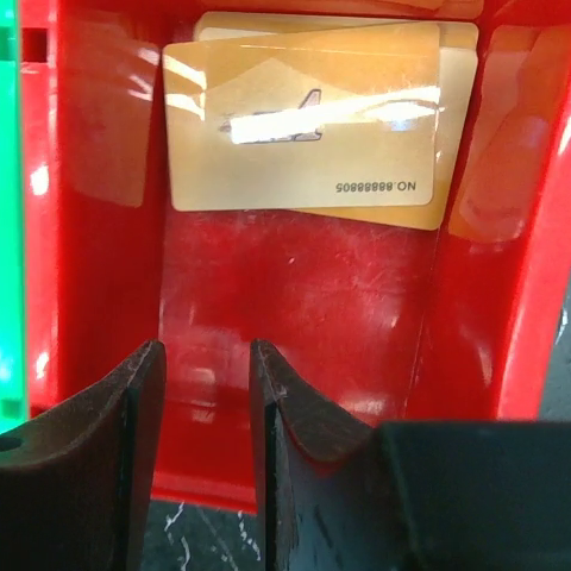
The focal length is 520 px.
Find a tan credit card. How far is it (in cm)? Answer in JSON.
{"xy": [297, 107], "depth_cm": 16.2}
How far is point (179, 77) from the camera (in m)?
0.165
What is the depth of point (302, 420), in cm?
8.5
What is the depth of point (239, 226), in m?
0.188
